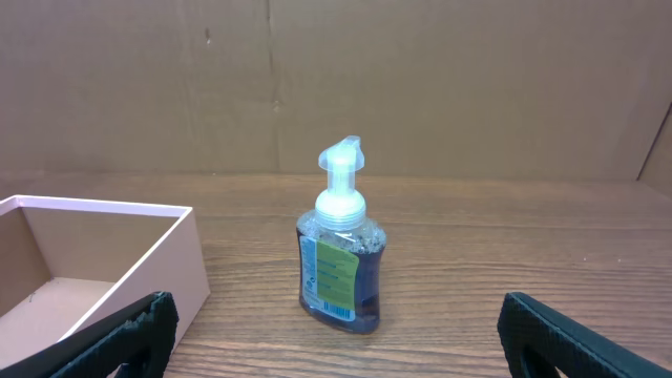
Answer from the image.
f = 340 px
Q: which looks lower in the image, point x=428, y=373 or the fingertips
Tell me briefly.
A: In the image, point x=428, y=373 appears lower than the fingertips.
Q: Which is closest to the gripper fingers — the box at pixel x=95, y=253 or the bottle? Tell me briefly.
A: That would be the bottle.
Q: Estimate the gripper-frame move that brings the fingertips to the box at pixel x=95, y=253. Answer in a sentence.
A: Move the gripper 0.247 m to the left, 0.136 m down and 0.215 m forward.
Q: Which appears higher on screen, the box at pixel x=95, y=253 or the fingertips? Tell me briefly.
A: The box at pixel x=95, y=253 is higher in the camera image.
